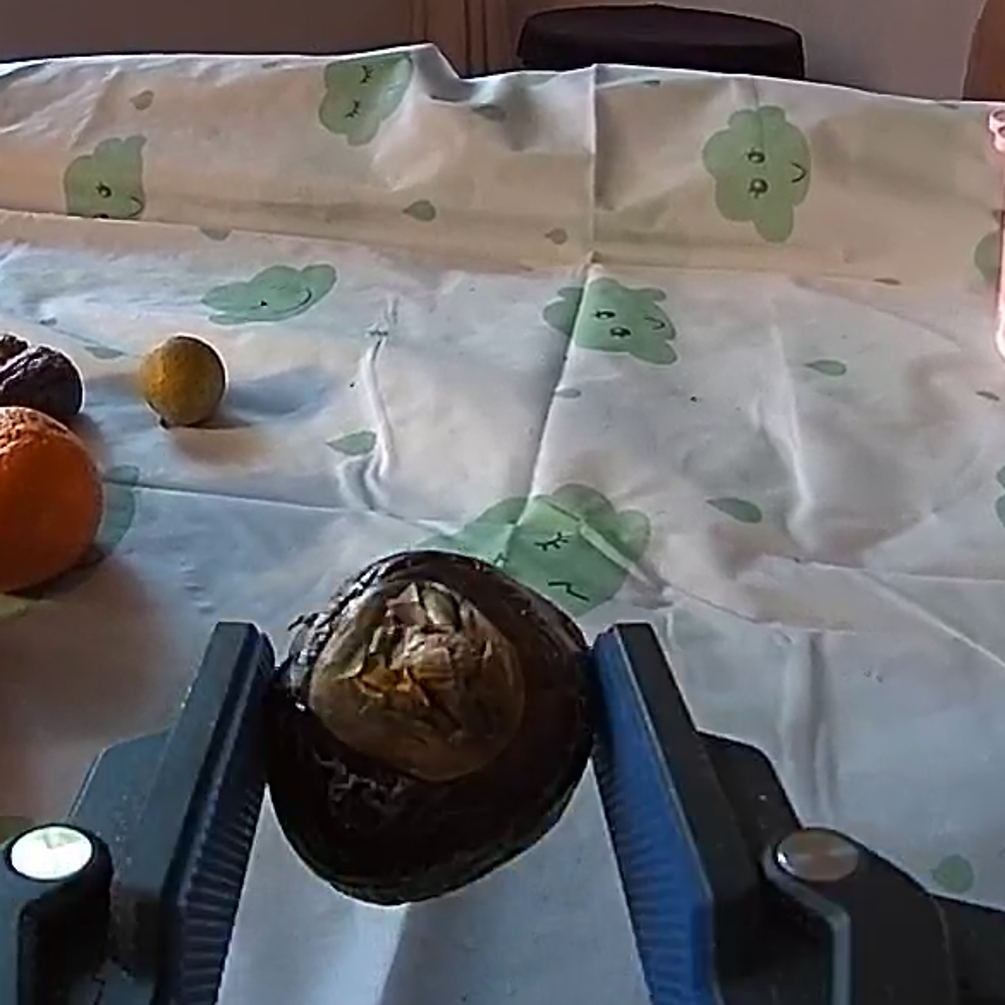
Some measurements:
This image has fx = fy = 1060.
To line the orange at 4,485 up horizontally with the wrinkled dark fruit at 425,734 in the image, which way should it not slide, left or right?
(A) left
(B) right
(A) left
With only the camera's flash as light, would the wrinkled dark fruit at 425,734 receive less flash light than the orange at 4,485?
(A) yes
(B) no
(B) no
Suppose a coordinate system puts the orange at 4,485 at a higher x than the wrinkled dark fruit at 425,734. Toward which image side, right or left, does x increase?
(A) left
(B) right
(A) left
